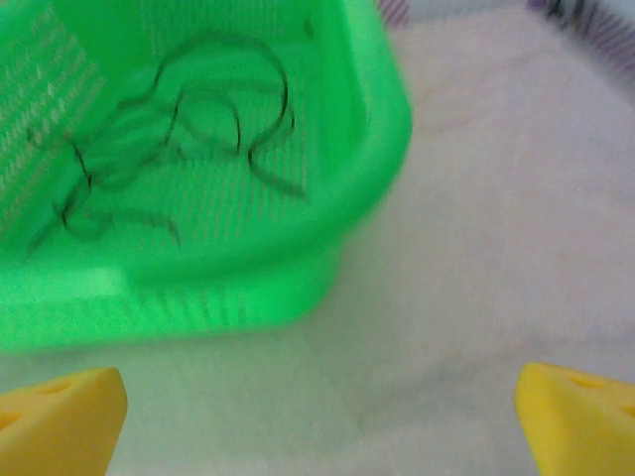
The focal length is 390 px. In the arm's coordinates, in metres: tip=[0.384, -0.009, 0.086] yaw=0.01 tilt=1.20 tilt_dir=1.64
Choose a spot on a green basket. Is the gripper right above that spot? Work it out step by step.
Green basket: pixel (382, 119)
Spot straight below the gripper: (345, 462)
Offset right in the picture ≈ 0.024 m
Offset up in the picture ≈ 0.073 m
Picture right, in the arm's axes = (cos(yaw), sin(yaw)) = (cos(0.01), sin(0.01)) = (1.000, 0.010)
Picture up, in the arm's axes = (-sin(yaw), cos(yaw)) = (-0.010, 1.000)
Move = offset right × picture right + offset up × picture up = 0.024 × (1.000, 0.010) + 0.073 × (-0.010, 1.000) = (0.023, 0.073) m
Goal = tip + move = (0.384, -0.009) + (0.023, 0.073) = (0.407, 0.064) m
Length of the move = √(0.023² + 0.073²) = 0.077 m
Lined up (within 0.02 m)? 0.077 ≥ 0.02, so no
